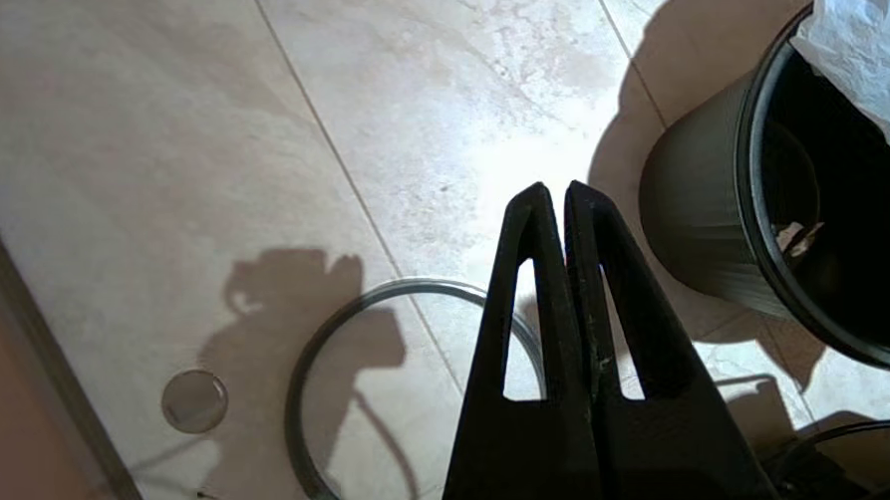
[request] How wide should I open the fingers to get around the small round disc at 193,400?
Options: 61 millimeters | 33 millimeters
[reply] 61 millimeters
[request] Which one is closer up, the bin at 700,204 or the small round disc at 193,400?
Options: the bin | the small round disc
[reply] the bin
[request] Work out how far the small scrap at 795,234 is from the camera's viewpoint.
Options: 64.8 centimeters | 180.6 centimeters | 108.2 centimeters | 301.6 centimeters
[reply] 64.8 centimeters
